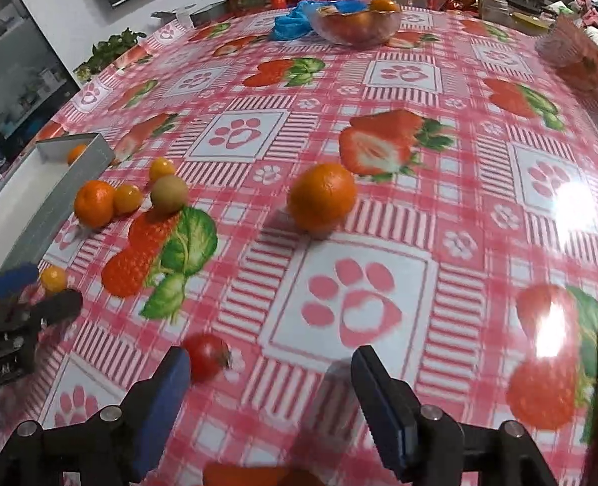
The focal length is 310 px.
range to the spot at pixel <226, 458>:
110 mm
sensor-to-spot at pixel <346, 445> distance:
107 mm
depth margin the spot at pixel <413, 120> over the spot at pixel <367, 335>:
83 mm
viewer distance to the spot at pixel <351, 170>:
195 mm
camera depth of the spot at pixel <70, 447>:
50 mm
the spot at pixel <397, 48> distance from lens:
310 mm
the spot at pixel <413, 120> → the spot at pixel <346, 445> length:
221 mm
